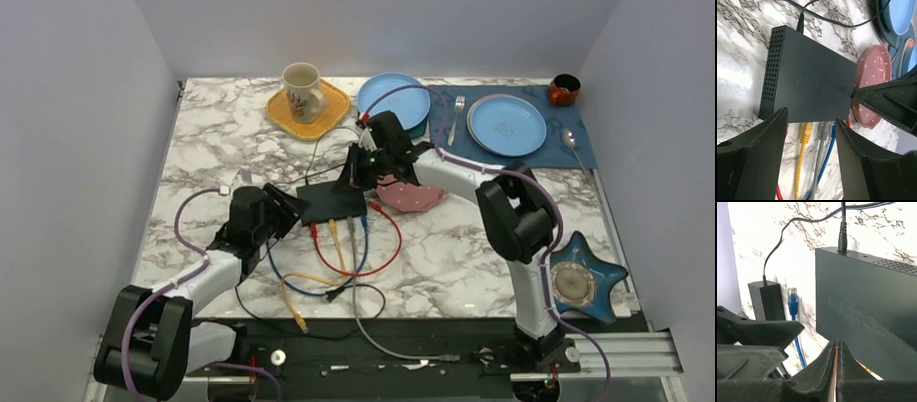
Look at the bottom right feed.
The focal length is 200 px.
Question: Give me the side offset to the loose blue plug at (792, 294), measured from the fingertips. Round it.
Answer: left 7 centimetres

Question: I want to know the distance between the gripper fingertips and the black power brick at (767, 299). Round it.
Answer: 23 centimetres

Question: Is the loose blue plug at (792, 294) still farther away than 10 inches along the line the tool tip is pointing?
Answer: nope

